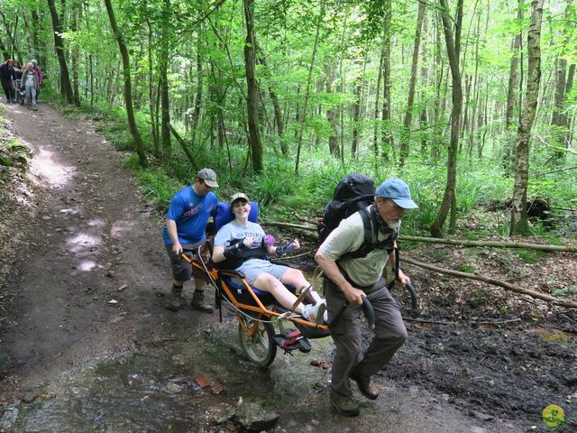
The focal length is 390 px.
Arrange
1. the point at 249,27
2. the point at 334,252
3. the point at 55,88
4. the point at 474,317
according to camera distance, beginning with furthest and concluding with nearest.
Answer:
the point at 55,88 > the point at 249,27 > the point at 474,317 > the point at 334,252

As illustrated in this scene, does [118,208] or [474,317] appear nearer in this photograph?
[474,317]

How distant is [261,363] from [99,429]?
5.75ft

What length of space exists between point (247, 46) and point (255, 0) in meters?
1.12

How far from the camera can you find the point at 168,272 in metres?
7.04

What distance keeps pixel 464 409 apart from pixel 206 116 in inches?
437

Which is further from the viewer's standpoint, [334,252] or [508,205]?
[508,205]

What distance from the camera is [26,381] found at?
398 centimetres

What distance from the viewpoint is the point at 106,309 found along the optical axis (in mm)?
5566

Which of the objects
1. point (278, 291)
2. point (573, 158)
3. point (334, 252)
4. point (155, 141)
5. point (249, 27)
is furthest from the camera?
point (573, 158)

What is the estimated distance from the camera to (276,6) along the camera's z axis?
751 cm

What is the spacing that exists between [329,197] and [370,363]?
6.62 metres

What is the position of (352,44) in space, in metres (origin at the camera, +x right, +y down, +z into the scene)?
(1.54, -4.09, 9.18)

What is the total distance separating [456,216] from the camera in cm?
895

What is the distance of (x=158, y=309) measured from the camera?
229 inches

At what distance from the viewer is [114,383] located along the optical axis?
4070 millimetres

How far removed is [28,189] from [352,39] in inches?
312

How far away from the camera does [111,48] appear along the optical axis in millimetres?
12461

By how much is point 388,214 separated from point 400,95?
805 inches

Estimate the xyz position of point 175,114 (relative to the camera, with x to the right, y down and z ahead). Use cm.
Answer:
(-775, -701, 2636)

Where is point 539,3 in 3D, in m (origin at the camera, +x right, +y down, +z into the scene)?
(4.37, -3.71, 6.71)

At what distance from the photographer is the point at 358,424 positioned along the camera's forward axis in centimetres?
359

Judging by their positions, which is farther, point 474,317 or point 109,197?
point 109,197
